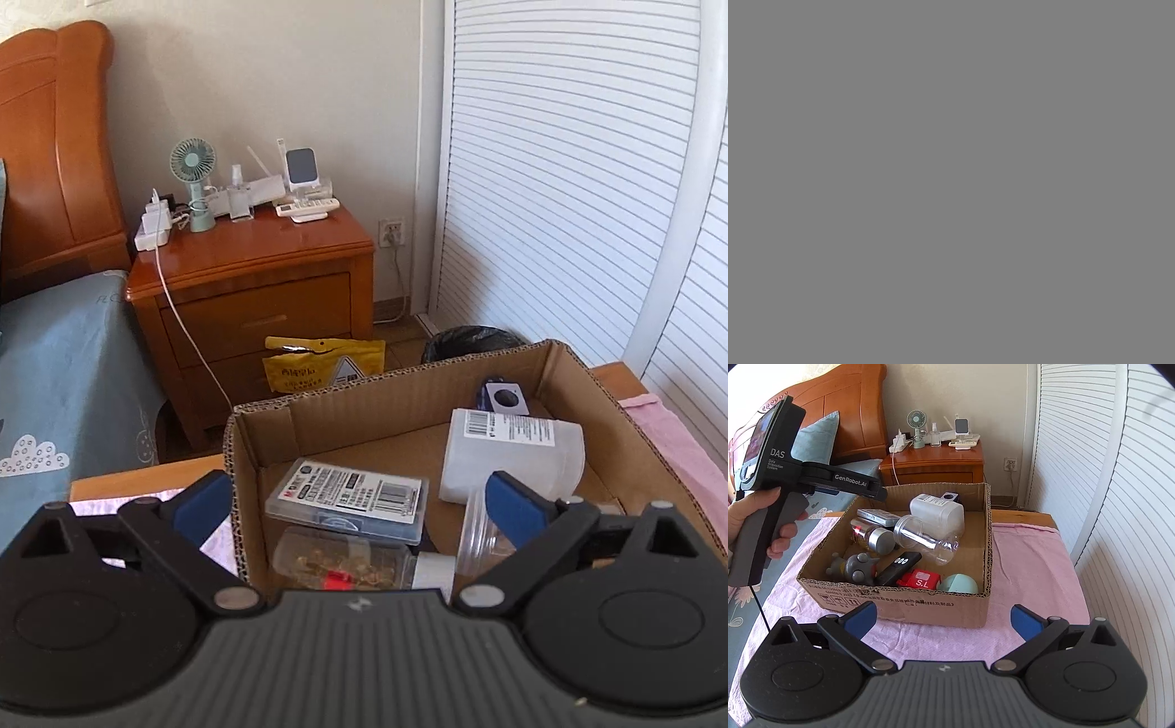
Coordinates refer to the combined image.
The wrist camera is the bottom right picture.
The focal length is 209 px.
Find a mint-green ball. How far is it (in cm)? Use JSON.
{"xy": [960, 584], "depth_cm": 25.6}
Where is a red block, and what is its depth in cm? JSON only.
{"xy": [921, 581], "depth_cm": 25.8}
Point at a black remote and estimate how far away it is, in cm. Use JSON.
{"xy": [900, 567], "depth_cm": 27.4}
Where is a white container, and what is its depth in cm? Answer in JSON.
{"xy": [940, 513], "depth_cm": 30.4}
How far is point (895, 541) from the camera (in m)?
0.320
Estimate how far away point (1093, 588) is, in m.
0.473
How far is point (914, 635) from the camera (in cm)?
25.1
